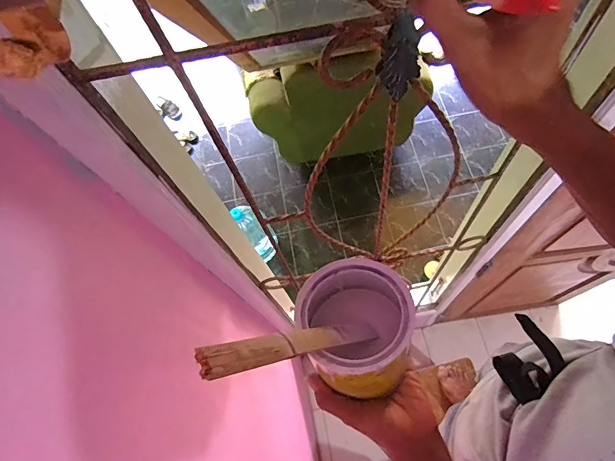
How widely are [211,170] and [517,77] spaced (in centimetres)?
263.5

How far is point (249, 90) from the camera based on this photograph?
2209mm

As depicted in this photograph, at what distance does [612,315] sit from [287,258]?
1.76 m

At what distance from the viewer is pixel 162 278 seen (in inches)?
23.74

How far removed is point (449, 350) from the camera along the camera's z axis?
2058 millimetres

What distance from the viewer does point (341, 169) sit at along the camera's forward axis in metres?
2.31

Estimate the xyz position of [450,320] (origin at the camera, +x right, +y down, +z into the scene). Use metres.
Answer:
(0.787, 0.493, 2.087)

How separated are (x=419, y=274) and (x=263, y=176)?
3.863 ft

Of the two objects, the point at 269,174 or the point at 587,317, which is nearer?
the point at 587,317

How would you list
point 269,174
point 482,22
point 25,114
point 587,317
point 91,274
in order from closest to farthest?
point 482,22
point 25,114
point 91,274
point 587,317
point 269,174

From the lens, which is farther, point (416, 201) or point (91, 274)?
point (416, 201)

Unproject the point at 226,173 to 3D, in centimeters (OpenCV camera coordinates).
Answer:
(-53.1, -38.1, 268.3)

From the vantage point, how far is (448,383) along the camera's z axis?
1.28 meters

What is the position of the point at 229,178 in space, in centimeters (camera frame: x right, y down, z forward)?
(-50.6, -34.3, 266.2)

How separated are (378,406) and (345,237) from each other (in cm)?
201.7

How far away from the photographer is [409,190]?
2.39m

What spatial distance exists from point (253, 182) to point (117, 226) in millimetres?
2110

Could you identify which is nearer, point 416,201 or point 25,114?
point 25,114

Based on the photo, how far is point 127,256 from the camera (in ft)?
1.70

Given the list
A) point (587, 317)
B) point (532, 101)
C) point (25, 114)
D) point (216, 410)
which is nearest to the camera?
point (532, 101)

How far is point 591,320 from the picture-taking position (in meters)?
1.97

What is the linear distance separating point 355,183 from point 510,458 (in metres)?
2.03

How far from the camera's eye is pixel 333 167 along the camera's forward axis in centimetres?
232.9
